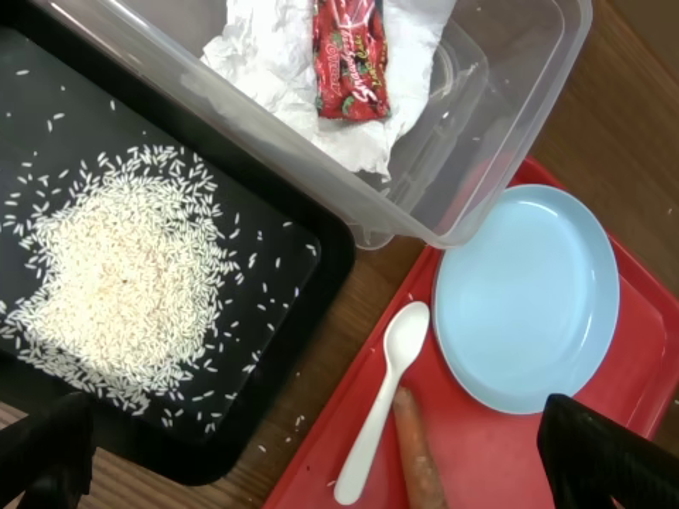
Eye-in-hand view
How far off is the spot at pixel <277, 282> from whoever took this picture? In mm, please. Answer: about 321 mm
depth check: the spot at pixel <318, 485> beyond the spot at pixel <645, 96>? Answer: no
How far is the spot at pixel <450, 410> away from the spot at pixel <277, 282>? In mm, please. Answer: about 178 mm
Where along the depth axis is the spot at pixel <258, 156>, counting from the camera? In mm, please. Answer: about 286 mm
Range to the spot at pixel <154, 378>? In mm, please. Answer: about 293 mm
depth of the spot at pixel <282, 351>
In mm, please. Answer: about 308 mm
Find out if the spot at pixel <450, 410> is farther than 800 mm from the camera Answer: no
